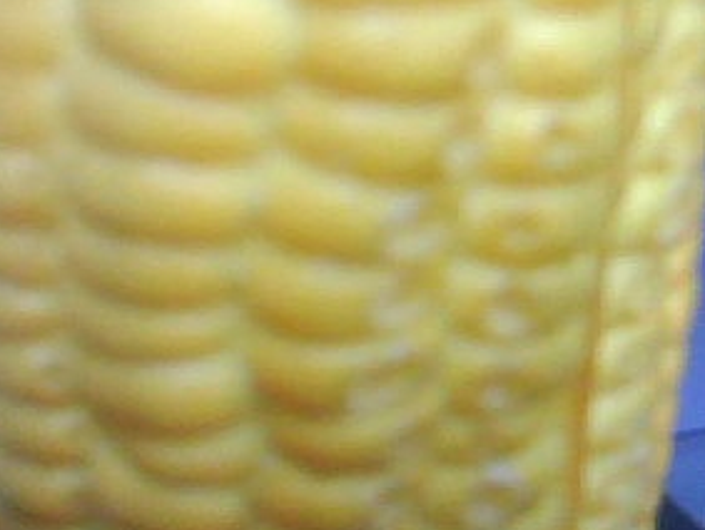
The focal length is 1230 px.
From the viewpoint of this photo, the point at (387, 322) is 65 mm away.
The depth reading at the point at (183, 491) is 69 mm.
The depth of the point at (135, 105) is 60 mm.
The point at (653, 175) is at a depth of 72 mm.
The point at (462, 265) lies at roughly 66 mm from the camera.
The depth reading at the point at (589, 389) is 74 mm.
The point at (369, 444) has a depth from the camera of 68 mm.
